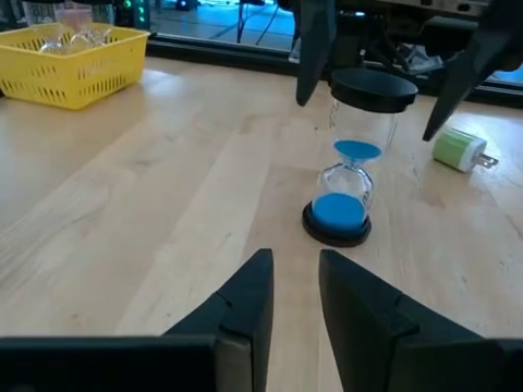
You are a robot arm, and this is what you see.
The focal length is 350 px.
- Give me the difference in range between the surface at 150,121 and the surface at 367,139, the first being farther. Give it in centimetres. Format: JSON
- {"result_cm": 17.1}
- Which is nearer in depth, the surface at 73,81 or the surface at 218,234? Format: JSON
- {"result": "surface at 218,234"}
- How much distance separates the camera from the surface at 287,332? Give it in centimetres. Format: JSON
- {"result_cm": 16.7}
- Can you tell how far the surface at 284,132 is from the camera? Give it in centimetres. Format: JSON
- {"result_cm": 36.0}
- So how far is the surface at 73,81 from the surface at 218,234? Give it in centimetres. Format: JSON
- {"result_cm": 23.6}
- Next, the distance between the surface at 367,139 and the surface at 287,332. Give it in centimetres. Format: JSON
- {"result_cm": 10.4}
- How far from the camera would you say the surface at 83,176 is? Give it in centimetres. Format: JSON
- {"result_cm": 26.1}
